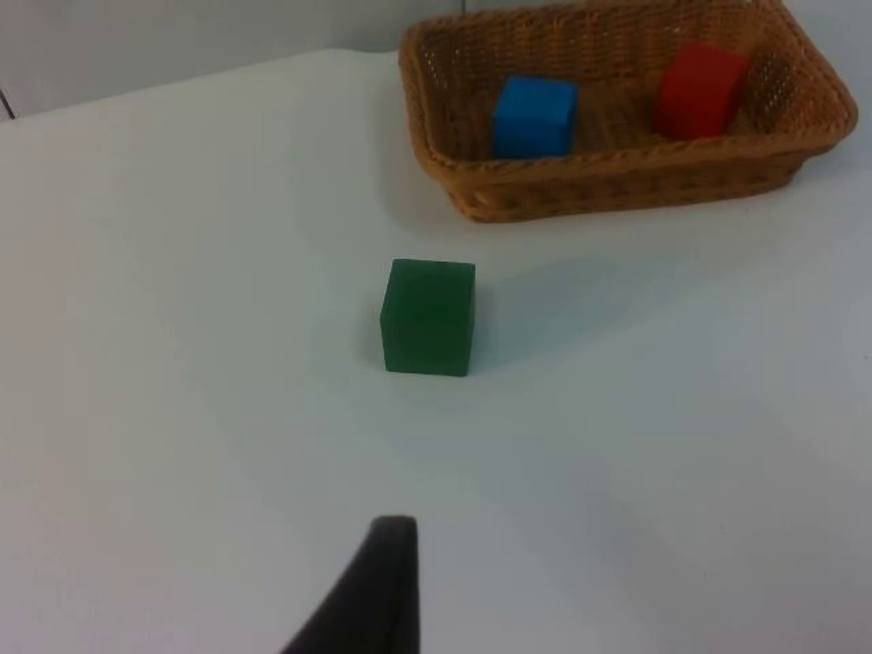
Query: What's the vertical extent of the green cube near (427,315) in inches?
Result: I'd say 2.0 inches.
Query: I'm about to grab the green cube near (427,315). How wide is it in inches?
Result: Best guess: 2.1 inches.
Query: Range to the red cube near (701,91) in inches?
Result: Somewhere near 22.9 inches.
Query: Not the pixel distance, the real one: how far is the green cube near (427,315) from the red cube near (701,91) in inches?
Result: approx 10.6 inches
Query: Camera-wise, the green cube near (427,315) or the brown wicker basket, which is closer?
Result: The green cube is the nearer one.
